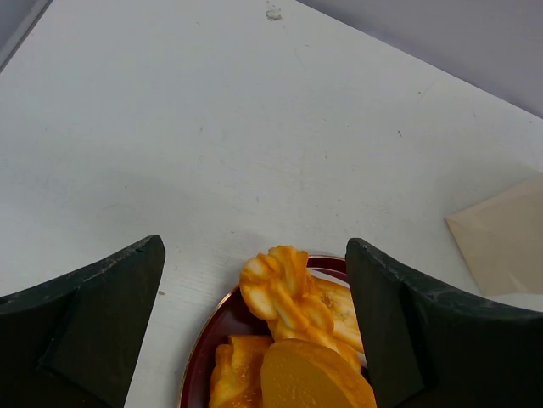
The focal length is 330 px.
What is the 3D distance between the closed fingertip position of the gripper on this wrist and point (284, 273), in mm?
170

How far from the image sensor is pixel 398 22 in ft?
1.791

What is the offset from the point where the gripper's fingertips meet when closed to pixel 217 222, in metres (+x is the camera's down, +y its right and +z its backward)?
(0.001, -0.050, -0.242)

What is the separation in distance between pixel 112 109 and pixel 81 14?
0.476 feet

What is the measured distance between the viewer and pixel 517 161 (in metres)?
0.566

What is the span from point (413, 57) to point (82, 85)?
0.524 meters

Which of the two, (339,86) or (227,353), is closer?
(227,353)

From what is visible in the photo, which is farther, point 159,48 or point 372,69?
point 372,69

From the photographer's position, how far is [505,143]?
1.877ft

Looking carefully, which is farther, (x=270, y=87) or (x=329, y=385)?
(x=270, y=87)

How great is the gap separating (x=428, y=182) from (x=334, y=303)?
26.5 centimetres

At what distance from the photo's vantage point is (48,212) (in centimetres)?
34.5

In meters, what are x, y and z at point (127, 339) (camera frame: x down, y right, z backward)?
(0.044, -0.046, -0.110)

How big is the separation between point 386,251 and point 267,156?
7.91 inches

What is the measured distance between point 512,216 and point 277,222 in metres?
0.281

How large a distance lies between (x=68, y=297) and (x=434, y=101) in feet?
2.020

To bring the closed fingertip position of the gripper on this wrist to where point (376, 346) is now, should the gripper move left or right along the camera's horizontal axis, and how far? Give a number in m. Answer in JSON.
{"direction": "right", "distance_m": 0.043}

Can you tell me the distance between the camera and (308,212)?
0.428m

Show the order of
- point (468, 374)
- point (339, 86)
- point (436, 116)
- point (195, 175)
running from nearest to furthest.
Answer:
point (468, 374) → point (195, 175) → point (339, 86) → point (436, 116)

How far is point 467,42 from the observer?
0.545 meters

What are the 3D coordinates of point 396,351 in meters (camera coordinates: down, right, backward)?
(0.041, 0.038, -0.095)

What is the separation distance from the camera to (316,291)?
0.328m

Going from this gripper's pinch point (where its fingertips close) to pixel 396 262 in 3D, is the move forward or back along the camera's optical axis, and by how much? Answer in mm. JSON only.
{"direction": "back", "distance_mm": 41}

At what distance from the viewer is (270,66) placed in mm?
484

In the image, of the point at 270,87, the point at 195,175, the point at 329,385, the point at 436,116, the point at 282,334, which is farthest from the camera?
the point at 436,116

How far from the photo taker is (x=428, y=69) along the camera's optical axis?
0.577 m

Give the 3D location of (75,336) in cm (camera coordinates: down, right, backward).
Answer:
(3.1, -4.6, -7.9)
